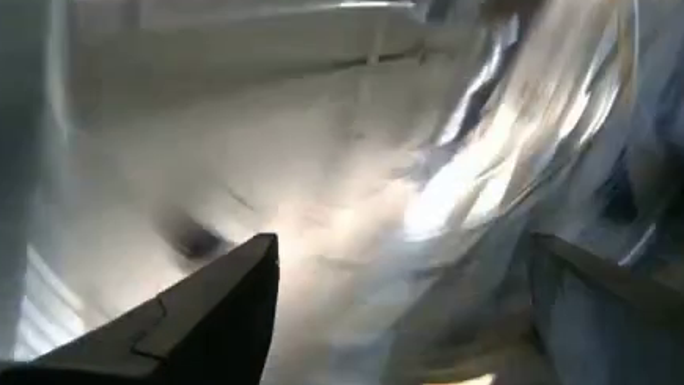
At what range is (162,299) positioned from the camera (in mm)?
76

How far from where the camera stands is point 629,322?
0.233 ft

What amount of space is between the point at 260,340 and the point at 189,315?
1.02 inches

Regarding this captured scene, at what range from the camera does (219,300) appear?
0.07 metres

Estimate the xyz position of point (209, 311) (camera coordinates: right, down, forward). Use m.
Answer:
(-0.018, 0.017, 0.072)

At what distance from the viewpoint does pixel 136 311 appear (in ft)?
0.24

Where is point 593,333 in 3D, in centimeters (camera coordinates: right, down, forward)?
(4.0, 2.2, 8.0)

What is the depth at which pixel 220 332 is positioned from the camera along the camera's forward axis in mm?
75

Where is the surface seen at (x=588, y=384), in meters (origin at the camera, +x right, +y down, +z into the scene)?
(0.040, 0.031, 0.083)

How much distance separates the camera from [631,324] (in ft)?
0.23

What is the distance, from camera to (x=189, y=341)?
66mm

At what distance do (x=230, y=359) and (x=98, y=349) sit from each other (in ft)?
0.07

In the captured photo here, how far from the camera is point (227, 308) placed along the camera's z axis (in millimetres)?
78

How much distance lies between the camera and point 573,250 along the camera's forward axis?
0.309ft
